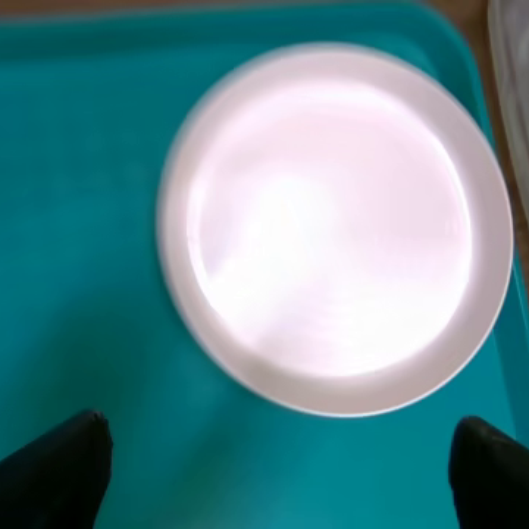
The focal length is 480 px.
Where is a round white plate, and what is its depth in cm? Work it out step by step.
Location: (334, 234)
Endpoints: (335, 44), (335, 415)
Apparent size = 415 - 44 = 371 px
Real size ~ 18.7 cm
Distance = focal length * real size / apparent size = 480 * 18.7 / 371 = 24.2 cm
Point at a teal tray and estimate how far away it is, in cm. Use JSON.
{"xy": [27, 110], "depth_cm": 23.1}
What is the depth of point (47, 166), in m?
0.231
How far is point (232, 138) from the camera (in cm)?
23.8
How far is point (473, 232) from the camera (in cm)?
26.9
